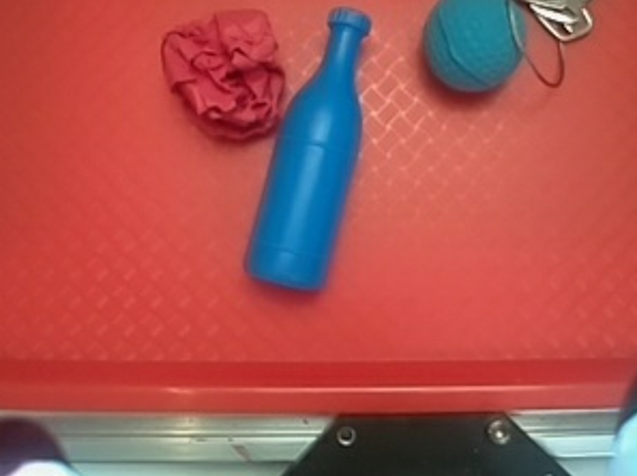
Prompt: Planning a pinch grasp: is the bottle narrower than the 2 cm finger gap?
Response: No.

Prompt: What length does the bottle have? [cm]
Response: 11.2

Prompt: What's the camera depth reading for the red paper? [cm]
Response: 27.0

